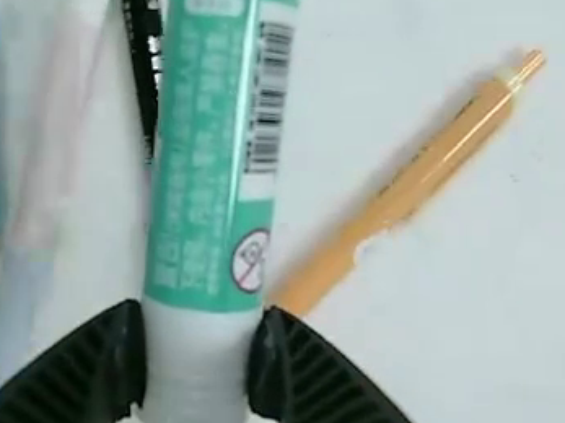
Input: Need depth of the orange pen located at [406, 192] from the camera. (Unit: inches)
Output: 8.4 in
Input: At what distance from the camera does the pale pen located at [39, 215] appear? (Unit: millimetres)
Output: 203 mm
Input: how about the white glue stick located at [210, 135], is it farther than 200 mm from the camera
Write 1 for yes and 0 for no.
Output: 0
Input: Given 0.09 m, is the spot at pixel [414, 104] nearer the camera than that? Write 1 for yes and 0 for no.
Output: 0
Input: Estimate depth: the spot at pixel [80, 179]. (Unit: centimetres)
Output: 20.8 cm
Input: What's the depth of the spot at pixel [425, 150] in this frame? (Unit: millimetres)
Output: 213 mm
